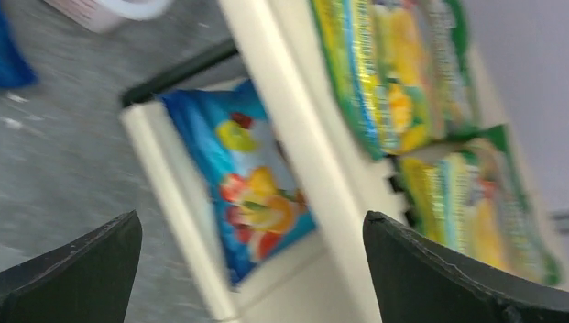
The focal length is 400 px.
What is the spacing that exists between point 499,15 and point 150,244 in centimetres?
50.6

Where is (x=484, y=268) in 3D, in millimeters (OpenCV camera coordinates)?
(46, 25, 94)

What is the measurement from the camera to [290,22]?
234mm

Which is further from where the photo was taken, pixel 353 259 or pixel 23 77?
pixel 23 77

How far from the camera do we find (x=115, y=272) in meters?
0.117

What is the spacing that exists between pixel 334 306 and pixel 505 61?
391 millimetres

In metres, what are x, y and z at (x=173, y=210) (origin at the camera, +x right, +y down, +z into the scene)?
(-0.111, 0.049, 0.386)

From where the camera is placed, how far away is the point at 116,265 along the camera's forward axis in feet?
0.385

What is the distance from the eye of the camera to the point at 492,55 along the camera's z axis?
0.552 m

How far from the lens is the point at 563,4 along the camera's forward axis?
0.496m

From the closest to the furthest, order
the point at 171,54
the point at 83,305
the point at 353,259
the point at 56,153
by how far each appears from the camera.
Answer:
the point at 83,305 < the point at 353,259 < the point at 56,153 < the point at 171,54

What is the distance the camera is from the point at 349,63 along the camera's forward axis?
23.7 cm

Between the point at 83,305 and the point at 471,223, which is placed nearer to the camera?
the point at 83,305

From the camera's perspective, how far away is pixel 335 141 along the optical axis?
23.2 cm

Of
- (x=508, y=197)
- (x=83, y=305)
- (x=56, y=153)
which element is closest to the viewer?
(x=83, y=305)

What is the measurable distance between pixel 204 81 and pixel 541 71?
17.01 inches

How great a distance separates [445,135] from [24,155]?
343mm

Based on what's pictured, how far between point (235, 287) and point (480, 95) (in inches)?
11.12

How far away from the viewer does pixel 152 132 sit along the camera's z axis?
379 mm

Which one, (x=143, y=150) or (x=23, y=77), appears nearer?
(x=23, y=77)

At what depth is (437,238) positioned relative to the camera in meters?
0.234

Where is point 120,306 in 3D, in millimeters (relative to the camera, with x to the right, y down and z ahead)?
(-52, 46, 121)

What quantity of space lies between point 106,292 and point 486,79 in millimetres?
376
